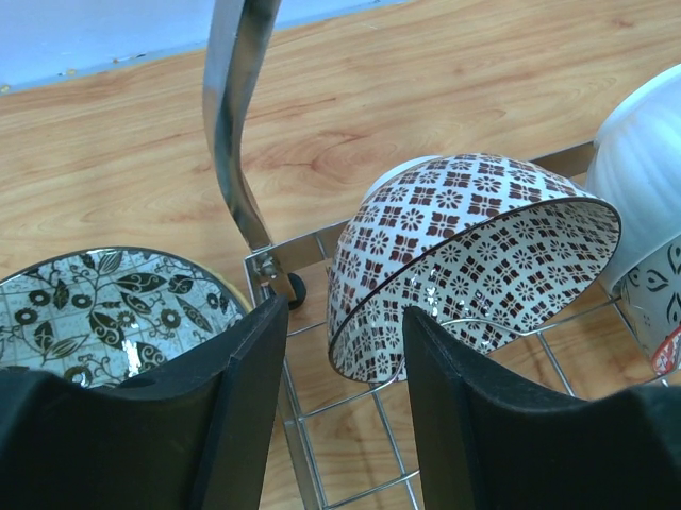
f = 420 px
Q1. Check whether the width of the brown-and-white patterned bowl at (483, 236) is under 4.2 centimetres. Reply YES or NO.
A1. NO

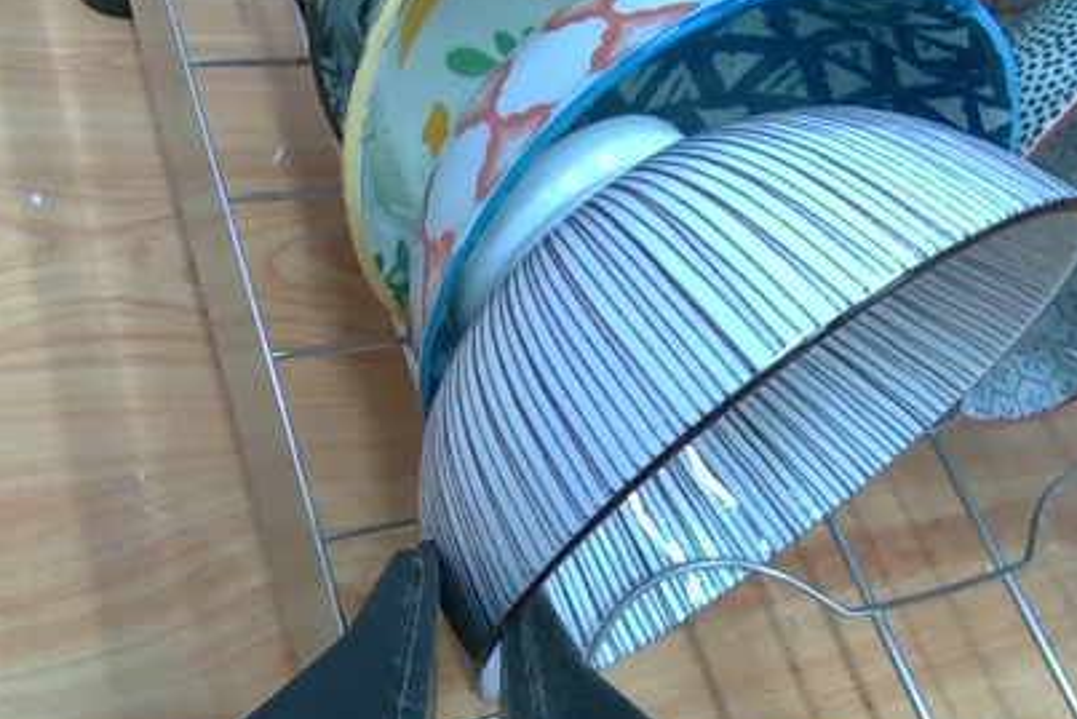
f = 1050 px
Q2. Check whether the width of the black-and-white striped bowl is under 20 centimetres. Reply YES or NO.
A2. YES

